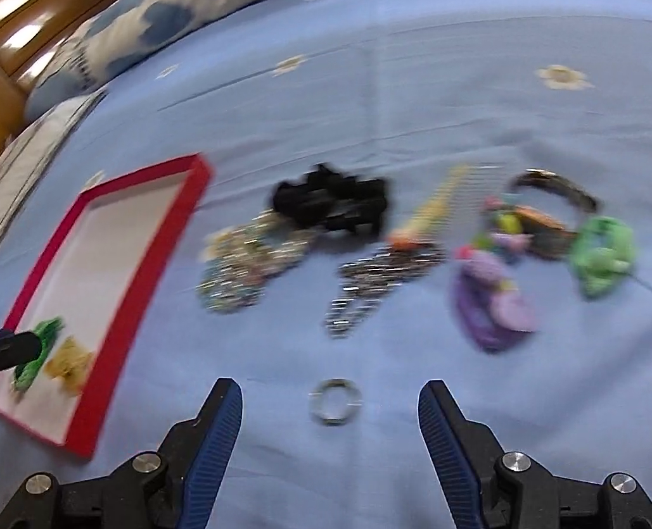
Is the spot at (263, 501) nearer the camera than the blue flowered bedsheet located at (571, 117) is? Yes.
is the spot at (589, 385) nearer to camera compared to the spot at (117, 180) Yes.
So is the spot at (454, 80) further from the camera than 9 inches, would you say? Yes.
Give me the range from the camera to the spot at (61, 154). 26.2 inches.
Tell me the distance from the viewpoint to the spot at (281, 385). 8.1 inches.
